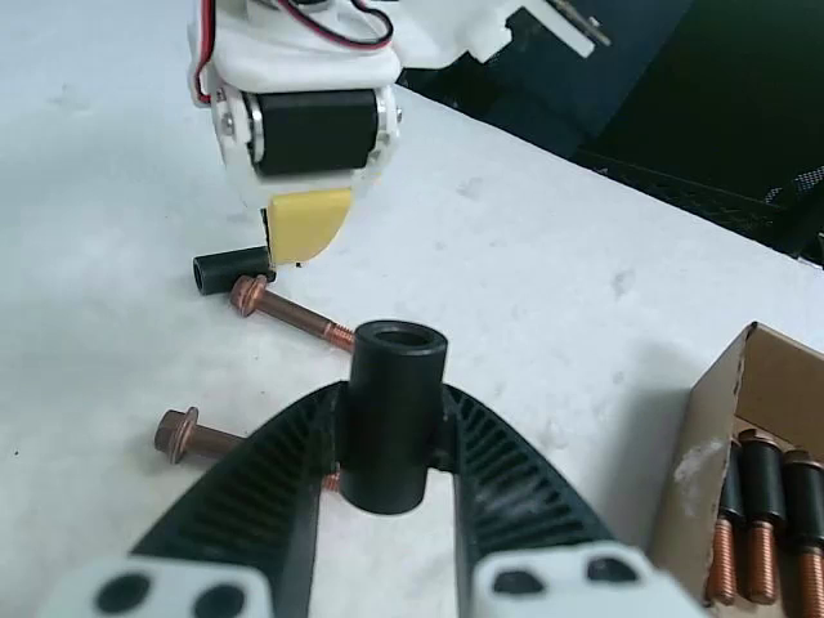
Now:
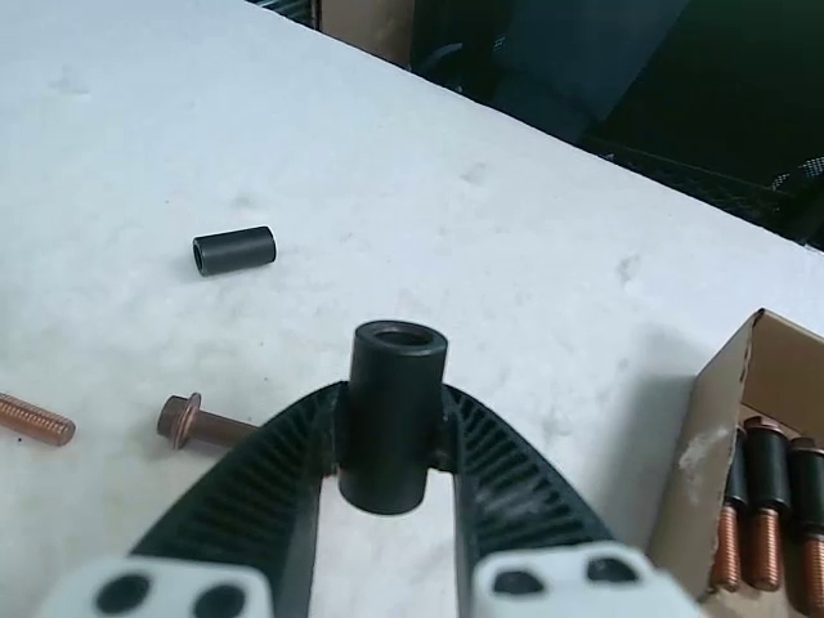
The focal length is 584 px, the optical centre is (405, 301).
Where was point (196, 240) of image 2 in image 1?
[196, 259]
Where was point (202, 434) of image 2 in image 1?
[200, 448]
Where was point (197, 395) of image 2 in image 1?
[194, 410]
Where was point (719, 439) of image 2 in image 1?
[713, 452]
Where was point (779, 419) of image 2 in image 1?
[774, 431]
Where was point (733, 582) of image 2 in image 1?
[728, 595]
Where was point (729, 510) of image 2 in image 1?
[724, 523]
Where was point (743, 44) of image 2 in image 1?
[734, 61]
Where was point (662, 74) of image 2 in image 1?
[655, 90]
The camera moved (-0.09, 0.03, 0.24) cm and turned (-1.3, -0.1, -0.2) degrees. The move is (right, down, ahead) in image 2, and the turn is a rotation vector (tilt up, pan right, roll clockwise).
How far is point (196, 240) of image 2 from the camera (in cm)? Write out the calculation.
In image 1: (196, 259)
Lens distortion: small
With the camera's turn undone = (196, 259) rotated by (1.3, 0.1, 0.2) degrees = (197, 245)
Disparity in y = 245 − 240 = 5 px, too small to triangulate
Estimated depth ≈ 25.5 cm
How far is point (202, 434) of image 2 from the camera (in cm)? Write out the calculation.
In image 1: (200, 448)
Lens distortion: small
With the camera's turn undone = (200, 448) rotated by (1.3, 0.1, 0.2) degrees = (202, 433)
Disparity in y = 433 − 434 = -1 px, too small to triangulate
Estimated depth ≈ 19.9 cm
